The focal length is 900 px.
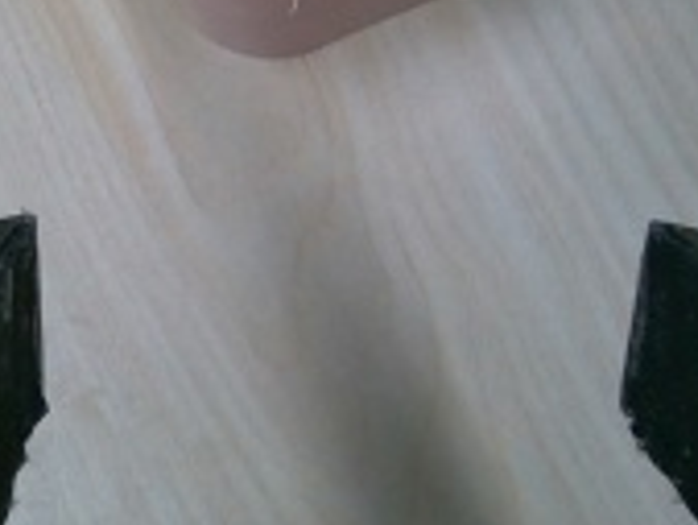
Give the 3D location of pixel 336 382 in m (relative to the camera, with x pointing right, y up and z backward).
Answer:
(-0.003, -0.021, -0.160)

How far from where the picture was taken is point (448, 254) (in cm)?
16.3

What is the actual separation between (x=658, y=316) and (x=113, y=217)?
0.101 metres

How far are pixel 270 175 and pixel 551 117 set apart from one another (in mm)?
52

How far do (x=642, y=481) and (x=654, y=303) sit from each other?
7.3cm

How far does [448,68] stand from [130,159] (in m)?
0.061

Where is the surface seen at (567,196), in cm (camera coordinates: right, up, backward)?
(3.8, 1.2, -16.5)

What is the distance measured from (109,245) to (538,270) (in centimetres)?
7.7

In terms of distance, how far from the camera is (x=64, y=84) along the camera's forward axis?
0.165 meters

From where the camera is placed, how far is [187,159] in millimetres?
164

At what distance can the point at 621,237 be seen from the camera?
16.4 cm

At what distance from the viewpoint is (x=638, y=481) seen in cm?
15.9

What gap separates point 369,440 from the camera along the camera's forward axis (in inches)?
6.25

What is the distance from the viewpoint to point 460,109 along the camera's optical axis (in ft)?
0.545

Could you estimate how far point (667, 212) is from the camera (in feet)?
0.542

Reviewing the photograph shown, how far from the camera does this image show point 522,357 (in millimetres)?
161

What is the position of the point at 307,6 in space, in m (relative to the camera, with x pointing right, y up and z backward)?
(-0.007, 0.043, -0.147)
